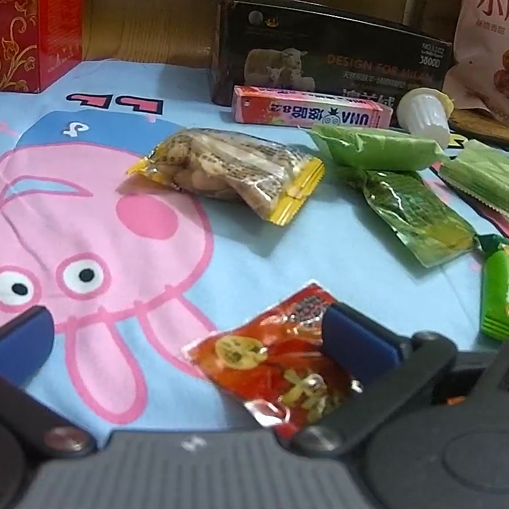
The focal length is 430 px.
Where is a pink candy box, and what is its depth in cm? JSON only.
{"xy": [310, 109], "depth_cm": 30.2}
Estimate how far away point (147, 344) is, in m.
0.149
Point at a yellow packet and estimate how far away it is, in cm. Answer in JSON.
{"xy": [229, 173], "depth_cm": 20.3}
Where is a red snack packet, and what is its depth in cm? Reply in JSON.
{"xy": [269, 363], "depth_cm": 14.4}
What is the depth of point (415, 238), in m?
0.196
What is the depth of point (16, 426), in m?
0.063
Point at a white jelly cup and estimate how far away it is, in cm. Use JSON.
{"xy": [425, 112], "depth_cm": 29.5}
